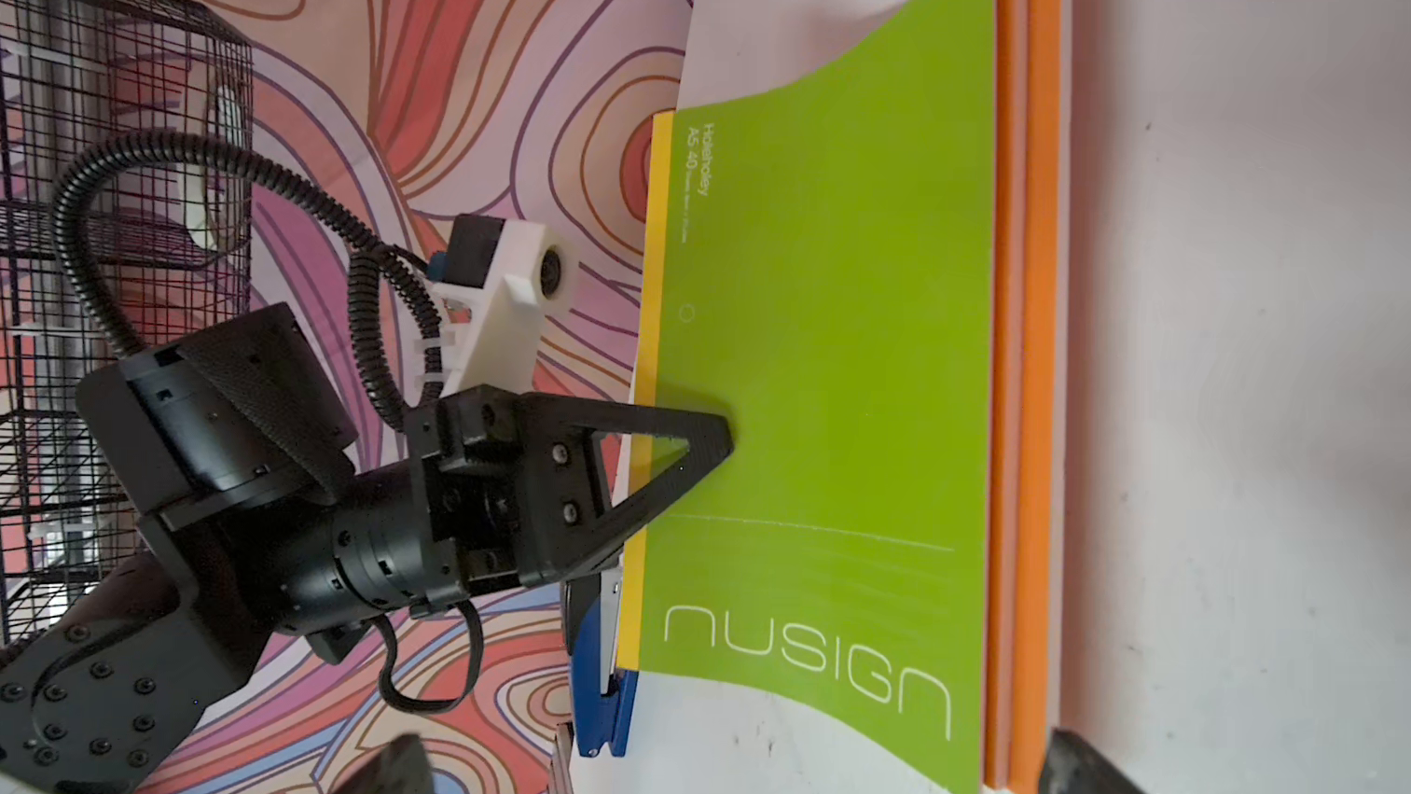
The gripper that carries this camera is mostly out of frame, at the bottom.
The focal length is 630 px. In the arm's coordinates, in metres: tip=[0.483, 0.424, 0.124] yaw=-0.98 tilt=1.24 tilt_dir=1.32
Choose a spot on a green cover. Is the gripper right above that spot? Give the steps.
Green cover: pixel (814, 565)
Spot straight below the gripper: (1163, 730)
Gap right in the image ≈ -0.094 m
Gap up in the image ≈ 0.040 m
Image right, in the arm's axes = (cos(yaw), sin(yaw)) = (cos(-0.98), sin(-0.98)) = (0.557, -0.830)
Image up, in the arm's axes = (-sin(yaw), cos(yaw)) = (0.830, 0.557)
Move = gap right · image right + gap up · image up = -0.094 · (0.557, -0.830) + 0.040 · (0.830, 0.557) = (-0.019, 0.100) m
New position = tip + move = (0.483, 0.424) + (-0.019, 0.100) = (0.464, 0.524) m
Length of the move = √((-0.019)² + 0.100²) = 0.102 m
Lined up (within 0.02 m)? 0.102 ≥ 0.02, so no
